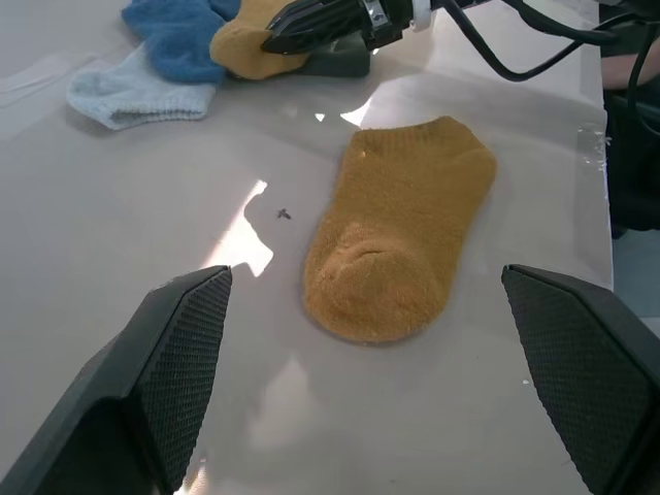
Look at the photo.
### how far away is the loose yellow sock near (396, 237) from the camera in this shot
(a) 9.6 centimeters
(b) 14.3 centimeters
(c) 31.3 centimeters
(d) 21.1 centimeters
(d) 21.1 centimeters

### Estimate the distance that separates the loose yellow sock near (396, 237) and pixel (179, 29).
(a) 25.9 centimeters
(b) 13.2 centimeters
(a) 25.9 centimeters

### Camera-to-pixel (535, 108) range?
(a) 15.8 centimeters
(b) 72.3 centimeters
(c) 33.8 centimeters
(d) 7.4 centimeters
(c) 33.8 centimeters

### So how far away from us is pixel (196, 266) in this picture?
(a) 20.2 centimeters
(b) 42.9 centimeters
(a) 20.2 centimeters

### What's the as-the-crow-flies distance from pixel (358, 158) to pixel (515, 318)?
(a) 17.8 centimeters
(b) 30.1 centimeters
(a) 17.8 centimeters

